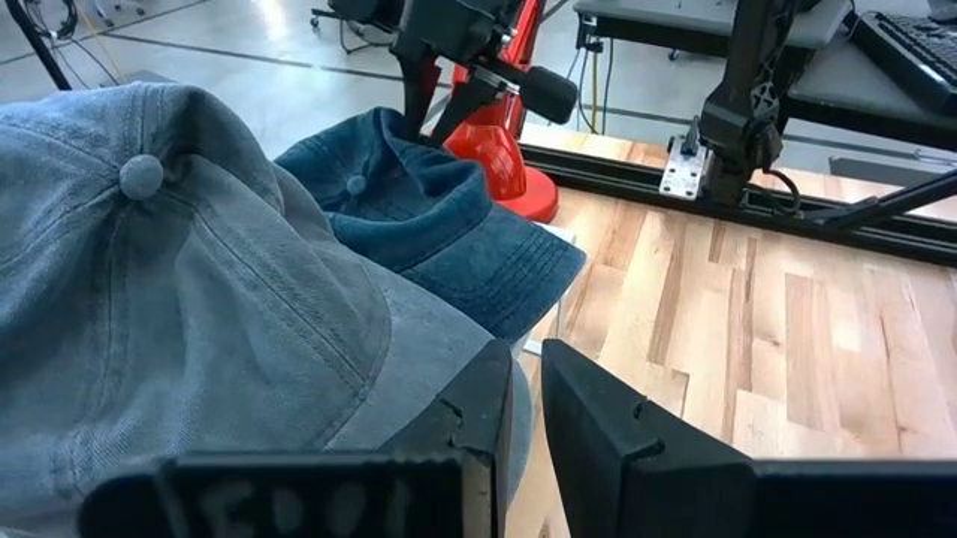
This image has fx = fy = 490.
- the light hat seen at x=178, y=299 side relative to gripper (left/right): left
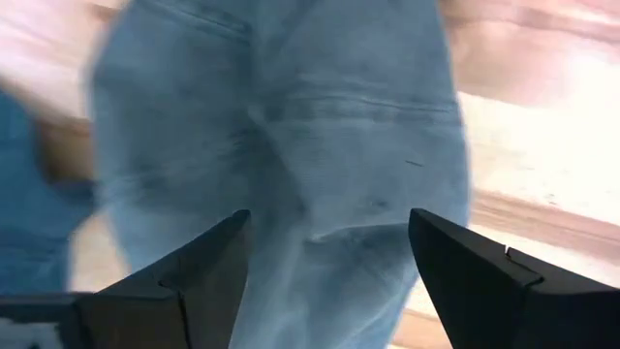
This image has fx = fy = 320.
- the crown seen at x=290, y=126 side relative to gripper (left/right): left
